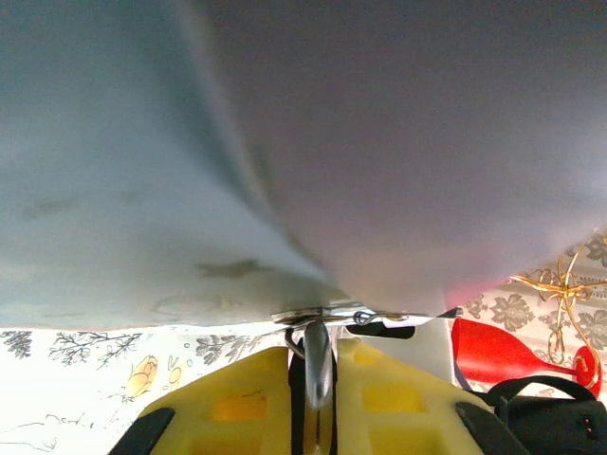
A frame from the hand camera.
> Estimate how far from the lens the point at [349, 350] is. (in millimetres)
85 millimetres
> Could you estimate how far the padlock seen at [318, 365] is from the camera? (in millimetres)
71 millimetres
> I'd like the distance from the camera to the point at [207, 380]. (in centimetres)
7.3 centimetres
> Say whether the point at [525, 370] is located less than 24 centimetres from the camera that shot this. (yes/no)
No
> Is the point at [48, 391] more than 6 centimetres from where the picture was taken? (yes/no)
Yes
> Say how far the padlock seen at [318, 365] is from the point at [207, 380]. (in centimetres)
2.2 centimetres
